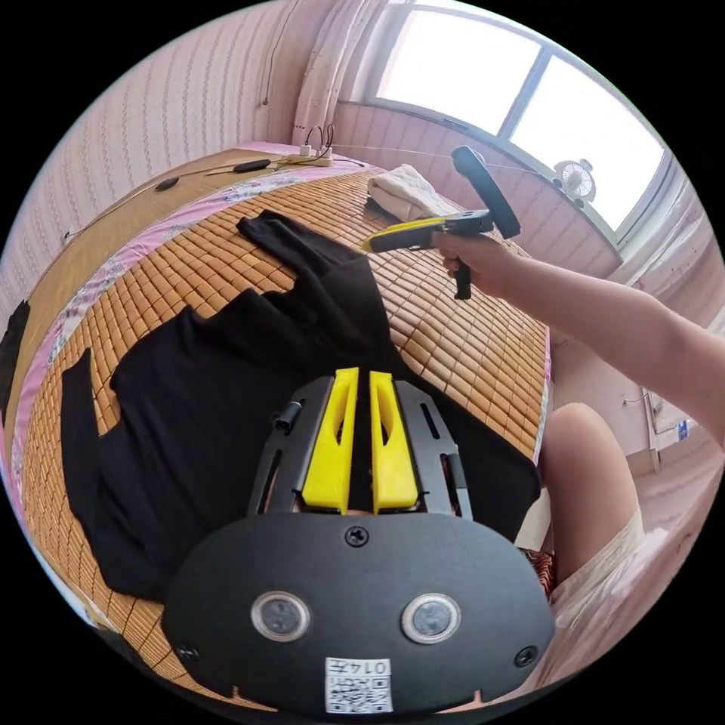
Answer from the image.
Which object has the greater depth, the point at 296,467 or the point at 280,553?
the point at 296,467
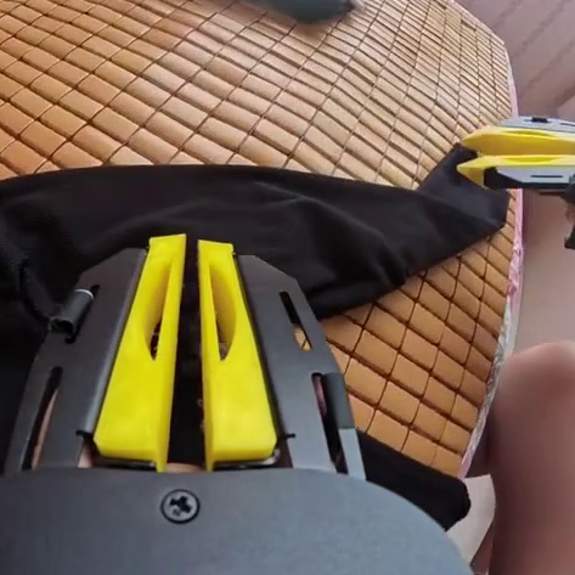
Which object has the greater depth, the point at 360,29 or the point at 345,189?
the point at 360,29
